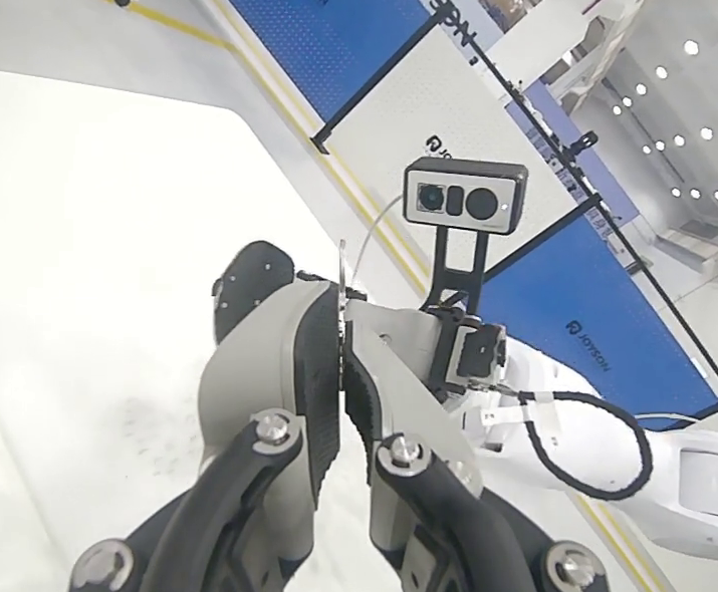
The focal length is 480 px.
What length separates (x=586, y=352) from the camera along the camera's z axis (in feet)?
9.805

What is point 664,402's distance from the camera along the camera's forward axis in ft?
9.593

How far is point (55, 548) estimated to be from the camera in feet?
0.778

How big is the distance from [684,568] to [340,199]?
397.2 cm

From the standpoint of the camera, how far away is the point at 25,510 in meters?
0.237

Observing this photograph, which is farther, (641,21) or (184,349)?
(641,21)

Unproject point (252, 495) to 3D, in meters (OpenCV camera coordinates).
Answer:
(-0.018, 0.034, 0.080)

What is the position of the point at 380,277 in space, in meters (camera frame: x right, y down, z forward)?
(0.127, -0.110, 2.924)

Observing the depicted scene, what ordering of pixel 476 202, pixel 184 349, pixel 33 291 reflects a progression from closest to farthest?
pixel 476 202 → pixel 33 291 → pixel 184 349

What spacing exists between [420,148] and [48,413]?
3092 millimetres

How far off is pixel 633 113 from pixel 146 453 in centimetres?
733.3

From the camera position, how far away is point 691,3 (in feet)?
15.928

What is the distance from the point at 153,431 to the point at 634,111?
731.9 centimetres

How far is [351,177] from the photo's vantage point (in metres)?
3.347

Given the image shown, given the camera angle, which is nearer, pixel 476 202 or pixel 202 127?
pixel 476 202

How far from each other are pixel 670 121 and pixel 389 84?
15.827ft

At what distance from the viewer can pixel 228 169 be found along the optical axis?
2.048 feet

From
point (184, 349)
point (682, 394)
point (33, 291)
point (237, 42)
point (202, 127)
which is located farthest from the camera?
point (237, 42)

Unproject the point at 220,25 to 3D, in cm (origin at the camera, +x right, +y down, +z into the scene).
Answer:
(-88.4, -172.3, 311.7)

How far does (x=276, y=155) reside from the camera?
8.710 feet

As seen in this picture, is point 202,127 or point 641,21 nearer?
point 202,127

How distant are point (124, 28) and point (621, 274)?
285.2cm

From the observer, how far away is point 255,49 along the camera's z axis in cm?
327.8
